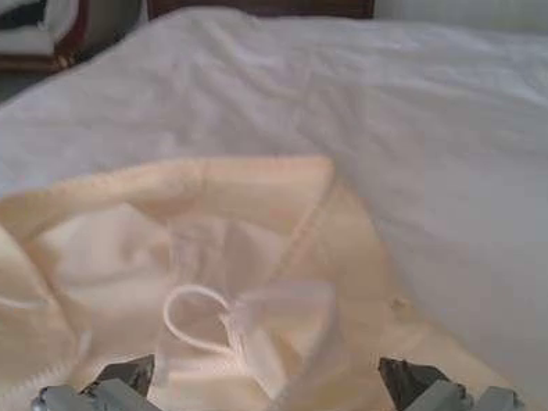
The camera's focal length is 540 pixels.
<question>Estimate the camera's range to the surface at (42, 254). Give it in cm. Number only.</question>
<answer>36.4</answer>
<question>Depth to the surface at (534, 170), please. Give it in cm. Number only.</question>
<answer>53.5</answer>
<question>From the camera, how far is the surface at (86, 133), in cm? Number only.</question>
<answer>59.5</answer>
